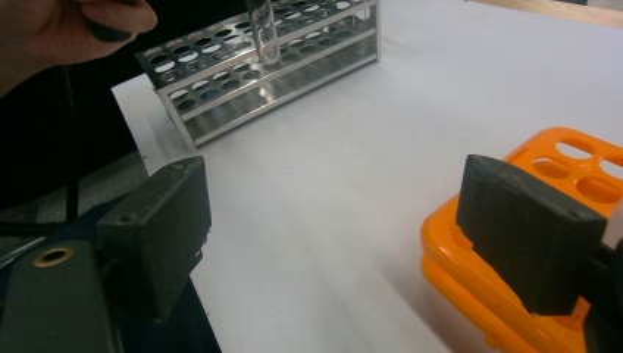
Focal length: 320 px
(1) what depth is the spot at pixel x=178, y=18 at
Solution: About 41.0 in from the camera.
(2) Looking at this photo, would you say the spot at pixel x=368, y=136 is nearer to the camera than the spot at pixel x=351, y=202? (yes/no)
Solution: no
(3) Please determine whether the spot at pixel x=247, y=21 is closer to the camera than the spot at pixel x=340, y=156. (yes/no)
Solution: no
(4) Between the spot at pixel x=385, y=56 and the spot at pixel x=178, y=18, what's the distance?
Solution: 36.1 in or so.
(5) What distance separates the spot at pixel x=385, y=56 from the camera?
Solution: Somewhere near 15.3 in.
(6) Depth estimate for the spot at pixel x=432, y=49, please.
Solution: Looks like 15.2 in.
